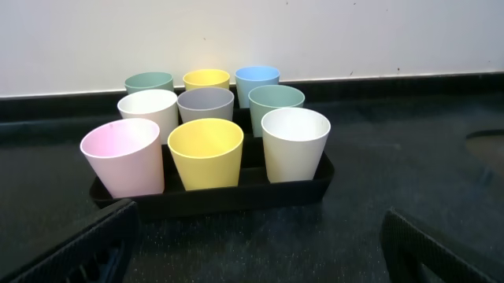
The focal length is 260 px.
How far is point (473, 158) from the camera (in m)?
0.367
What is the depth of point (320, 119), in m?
0.286
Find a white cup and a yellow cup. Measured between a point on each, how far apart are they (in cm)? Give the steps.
White cup: at (296, 126), depth ≈ 30.5 cm
Yellow cup: at (205, 141), depth ≈ 30.1 cm
Gap in the image plane ≈ 10.9 cm
Depth gap = 30.5 − 30.1 = 0.4 cm
Distance = √(gap in the image plane² + depth gap²) = √(10.9² + 0.4²) = 10.9 cm
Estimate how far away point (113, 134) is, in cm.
28.3
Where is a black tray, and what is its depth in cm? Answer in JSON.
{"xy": [256, 193], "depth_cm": 26.9}
